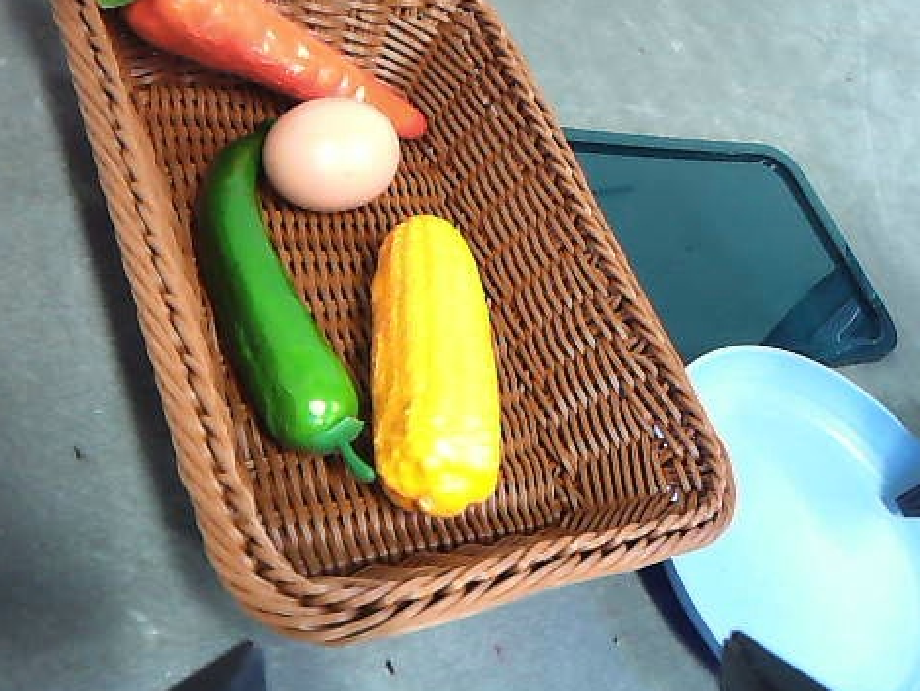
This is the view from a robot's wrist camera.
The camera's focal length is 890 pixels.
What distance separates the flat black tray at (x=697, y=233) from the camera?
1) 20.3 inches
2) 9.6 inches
1)
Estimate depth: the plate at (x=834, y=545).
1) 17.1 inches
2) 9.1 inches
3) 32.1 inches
1)
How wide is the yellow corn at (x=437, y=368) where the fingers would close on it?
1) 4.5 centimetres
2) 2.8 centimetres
1)
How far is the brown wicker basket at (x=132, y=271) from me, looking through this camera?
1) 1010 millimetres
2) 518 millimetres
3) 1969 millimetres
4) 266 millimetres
4)
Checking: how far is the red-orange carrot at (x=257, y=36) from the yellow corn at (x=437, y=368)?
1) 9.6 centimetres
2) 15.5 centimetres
2)
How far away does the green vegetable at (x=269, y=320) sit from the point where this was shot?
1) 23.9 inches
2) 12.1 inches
2)
